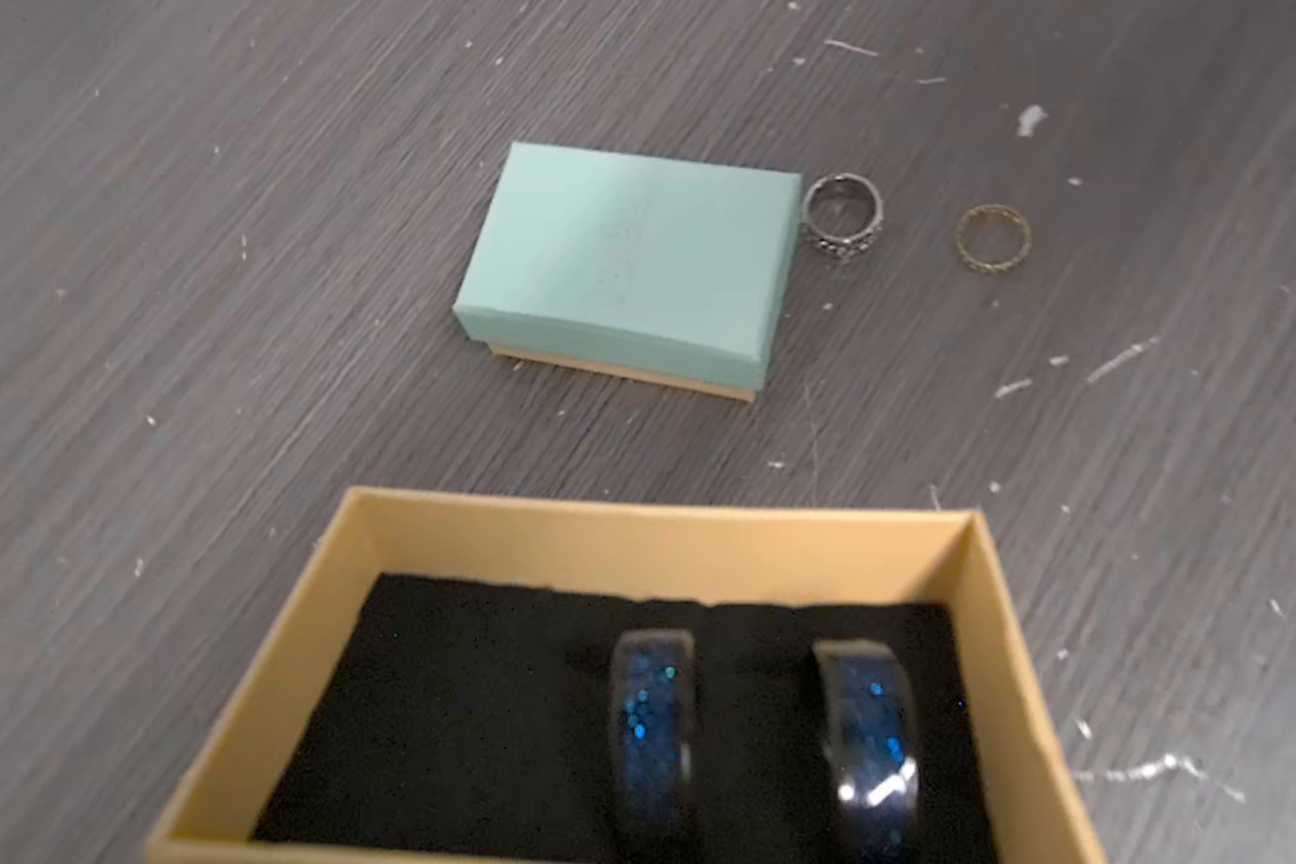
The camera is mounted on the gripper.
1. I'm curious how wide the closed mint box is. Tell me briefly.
Roughly 55 mm.
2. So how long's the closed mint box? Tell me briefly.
81 mm.
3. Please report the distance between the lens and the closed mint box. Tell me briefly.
Its depth is about 226 mm.
